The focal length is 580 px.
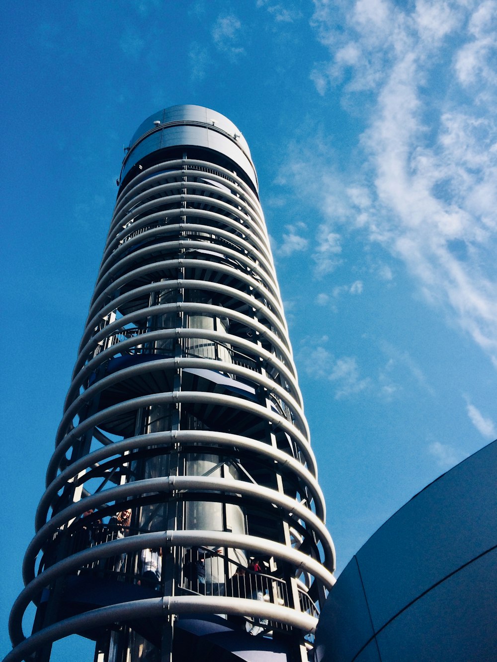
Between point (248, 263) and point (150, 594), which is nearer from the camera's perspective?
point (150, 594)

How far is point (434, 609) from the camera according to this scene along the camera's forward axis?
25.9 feet

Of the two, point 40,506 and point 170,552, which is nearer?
point 170,552

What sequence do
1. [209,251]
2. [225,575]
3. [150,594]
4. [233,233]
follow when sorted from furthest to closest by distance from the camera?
[233,233] → [209,251] → [225,575] → [150,594]

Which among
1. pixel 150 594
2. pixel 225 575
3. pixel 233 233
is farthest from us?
pixel 233 233

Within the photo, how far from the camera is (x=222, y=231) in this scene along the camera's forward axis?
70.4 feet

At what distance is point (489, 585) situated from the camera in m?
7.36

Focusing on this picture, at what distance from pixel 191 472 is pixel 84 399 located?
12.0 feet

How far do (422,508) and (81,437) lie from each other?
1069cm

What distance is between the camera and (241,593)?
13648 mm

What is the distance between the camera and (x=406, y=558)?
28.4 ft

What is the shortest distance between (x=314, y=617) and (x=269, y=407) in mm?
5954

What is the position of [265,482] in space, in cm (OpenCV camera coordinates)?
(53, 478, 1842)

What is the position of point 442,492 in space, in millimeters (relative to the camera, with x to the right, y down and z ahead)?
(2856, 2383, 8617)

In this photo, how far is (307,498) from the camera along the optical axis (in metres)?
16.8

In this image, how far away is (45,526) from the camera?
1384 centimetres

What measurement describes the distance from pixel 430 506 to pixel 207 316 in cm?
1333

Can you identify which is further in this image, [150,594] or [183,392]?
[183,392]

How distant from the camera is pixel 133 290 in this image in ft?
63.3

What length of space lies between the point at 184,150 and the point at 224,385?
15111mm

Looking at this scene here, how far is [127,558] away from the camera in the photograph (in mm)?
13961

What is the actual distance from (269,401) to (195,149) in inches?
595

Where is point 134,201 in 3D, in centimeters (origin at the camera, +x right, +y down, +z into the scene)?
(-477, -540, 2442)
